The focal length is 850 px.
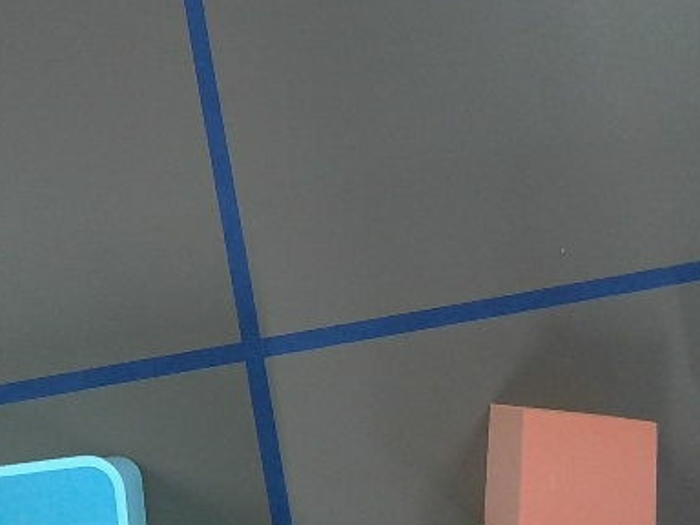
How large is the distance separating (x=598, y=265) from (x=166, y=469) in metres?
0.248

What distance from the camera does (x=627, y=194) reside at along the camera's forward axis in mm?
464

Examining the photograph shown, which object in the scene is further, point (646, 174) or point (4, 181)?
point (646, 174)

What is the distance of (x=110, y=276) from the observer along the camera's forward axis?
431 millimetres

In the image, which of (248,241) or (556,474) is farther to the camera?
(248,241)

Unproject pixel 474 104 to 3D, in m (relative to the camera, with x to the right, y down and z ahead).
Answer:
(0.067, -0.085, 0.461)

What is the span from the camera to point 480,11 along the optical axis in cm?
46.7

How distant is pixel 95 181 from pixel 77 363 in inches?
3.75

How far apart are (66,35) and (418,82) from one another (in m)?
0.191

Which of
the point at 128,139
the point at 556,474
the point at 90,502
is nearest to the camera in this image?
the point at 556,474

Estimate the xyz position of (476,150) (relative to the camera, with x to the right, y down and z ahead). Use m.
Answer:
(0.067, -0.060, 0.458)

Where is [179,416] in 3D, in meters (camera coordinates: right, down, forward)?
(-0.087, 0.078, 0.426)

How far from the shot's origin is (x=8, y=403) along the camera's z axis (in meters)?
0.418

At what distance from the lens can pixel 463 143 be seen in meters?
0.458

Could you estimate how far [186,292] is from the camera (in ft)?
1.423

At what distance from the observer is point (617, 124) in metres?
0.468

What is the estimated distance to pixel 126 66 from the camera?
1.456 feet

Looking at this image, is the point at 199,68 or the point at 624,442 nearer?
the point at 624,442

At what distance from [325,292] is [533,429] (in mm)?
124

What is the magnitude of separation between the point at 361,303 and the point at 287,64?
0.441 feet

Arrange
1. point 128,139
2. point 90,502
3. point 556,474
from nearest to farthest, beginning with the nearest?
point 556,474 → point 90,502 → point 128,139

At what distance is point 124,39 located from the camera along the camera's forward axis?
1.461ft

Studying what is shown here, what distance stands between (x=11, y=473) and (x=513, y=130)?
30.2 centimetres
